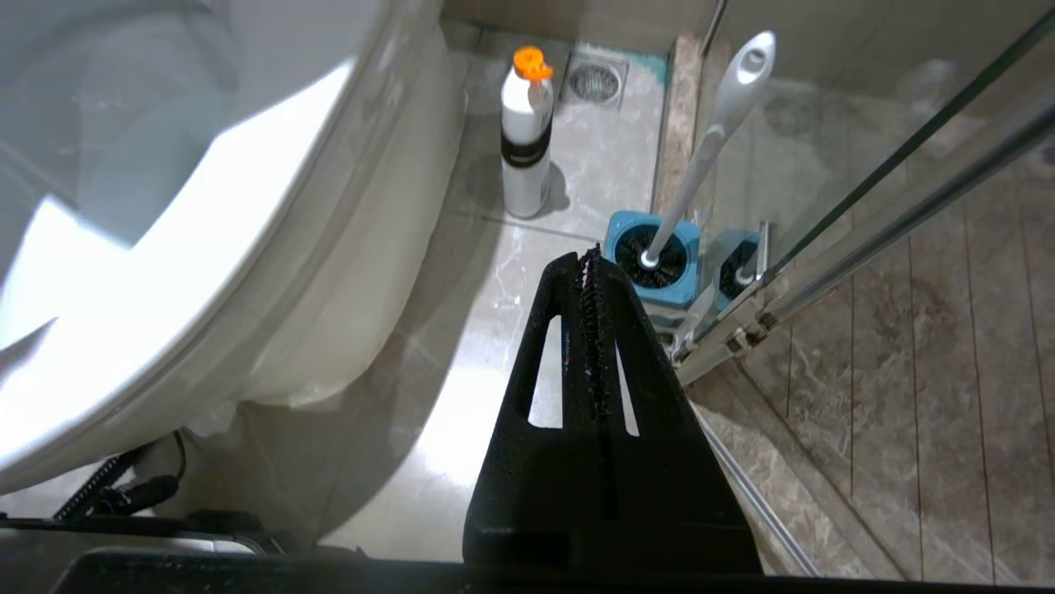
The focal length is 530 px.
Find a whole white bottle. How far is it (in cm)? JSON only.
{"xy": [525, 87], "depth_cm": 52.7}
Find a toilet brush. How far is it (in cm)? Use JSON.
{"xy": [654, 242], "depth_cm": 53.3}
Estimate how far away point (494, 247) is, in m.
0.732
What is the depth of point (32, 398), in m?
0.268
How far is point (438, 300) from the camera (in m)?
0.705
